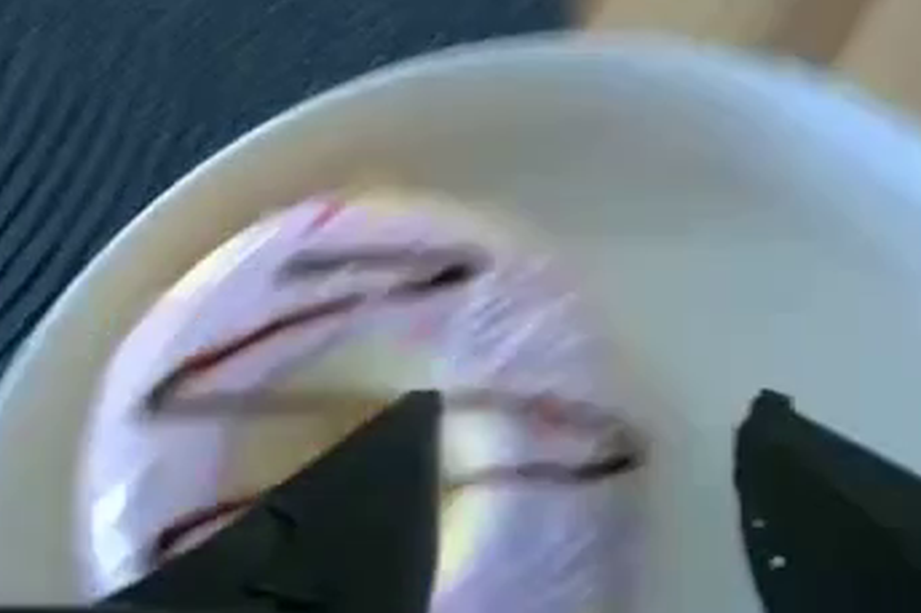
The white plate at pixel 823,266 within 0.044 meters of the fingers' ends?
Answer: No.
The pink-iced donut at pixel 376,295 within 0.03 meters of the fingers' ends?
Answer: No.
